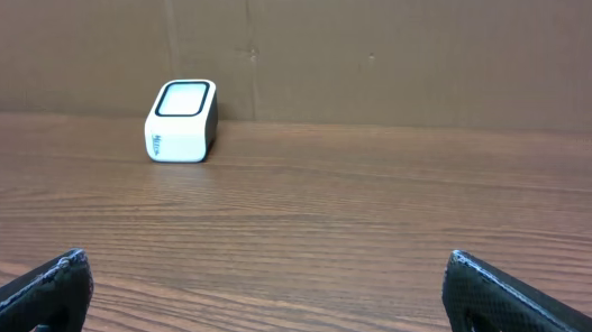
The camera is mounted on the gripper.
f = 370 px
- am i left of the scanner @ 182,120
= No.
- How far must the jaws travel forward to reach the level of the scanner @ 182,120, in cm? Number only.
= 41
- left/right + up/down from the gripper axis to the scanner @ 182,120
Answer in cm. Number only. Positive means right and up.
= (-12, -12)
